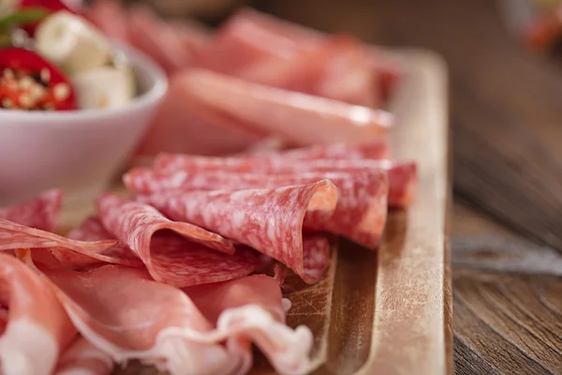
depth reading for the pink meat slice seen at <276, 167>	34 centimetres
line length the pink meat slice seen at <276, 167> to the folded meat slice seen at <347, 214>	3 centimetres
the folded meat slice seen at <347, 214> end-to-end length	8 centimetres
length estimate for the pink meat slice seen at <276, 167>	8 centimetres
